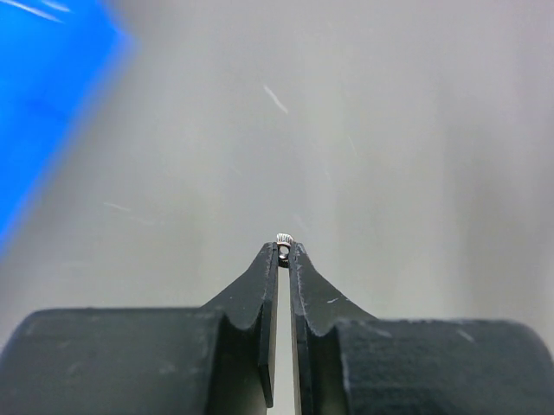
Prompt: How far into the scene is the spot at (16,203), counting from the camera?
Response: 24.6 cm

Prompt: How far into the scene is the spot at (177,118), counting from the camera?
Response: 27.4 cm

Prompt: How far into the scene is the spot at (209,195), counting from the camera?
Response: 27.5 cm

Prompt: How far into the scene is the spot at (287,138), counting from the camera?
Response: 28.4 cm

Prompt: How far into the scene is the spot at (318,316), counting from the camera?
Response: 7.3 cm

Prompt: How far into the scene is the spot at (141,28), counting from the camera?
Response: 27.2 cm

